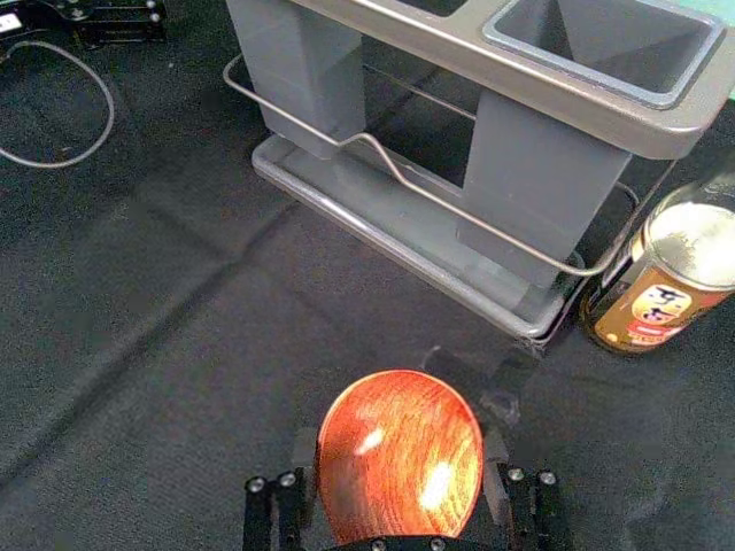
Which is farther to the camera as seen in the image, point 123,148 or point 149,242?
point 123,148

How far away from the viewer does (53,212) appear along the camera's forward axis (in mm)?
335

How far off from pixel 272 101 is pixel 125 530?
25.4cm

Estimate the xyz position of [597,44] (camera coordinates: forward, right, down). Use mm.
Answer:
(172, 88, -89)

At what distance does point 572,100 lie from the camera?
139 millimetres

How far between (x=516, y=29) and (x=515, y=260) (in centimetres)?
11.3

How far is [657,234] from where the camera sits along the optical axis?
0.649ft

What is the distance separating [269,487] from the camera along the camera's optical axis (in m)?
0.133

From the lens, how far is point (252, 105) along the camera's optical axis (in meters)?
0.372

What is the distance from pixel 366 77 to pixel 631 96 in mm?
298

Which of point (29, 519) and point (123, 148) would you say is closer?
point (29, 519)

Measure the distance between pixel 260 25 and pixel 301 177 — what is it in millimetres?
112

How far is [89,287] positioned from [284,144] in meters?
0.168

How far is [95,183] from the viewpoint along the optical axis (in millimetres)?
343

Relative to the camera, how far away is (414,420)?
0.162 meters

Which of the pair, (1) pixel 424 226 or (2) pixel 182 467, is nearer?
(2) pixel 182 467

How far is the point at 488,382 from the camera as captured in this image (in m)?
0.264

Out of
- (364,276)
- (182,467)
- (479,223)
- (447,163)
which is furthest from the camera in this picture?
(447,163)

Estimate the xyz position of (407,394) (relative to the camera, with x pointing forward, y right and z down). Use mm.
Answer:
(162, 14, 42)

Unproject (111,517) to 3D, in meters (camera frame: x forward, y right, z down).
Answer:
(0.239, -0.136, 0.129)

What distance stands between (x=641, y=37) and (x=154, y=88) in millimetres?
367

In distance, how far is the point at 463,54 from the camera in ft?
0.498

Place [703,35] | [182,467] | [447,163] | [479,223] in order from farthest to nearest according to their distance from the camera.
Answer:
[447,163]
[182,467]
[479,223]
[703,35]
